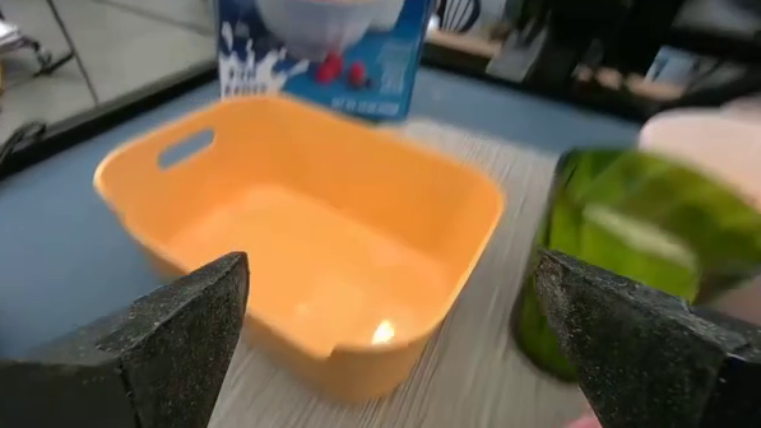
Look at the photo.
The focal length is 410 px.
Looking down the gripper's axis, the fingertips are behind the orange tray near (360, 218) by 18.5 cm.
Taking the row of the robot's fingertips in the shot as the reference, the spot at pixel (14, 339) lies below it.
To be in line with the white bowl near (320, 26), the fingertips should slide 4.5 cm to the left.
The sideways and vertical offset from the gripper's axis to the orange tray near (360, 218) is 0.8 cm to the left and 5.9 cm down.
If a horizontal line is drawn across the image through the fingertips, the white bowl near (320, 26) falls above it.
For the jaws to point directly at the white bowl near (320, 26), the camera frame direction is up.
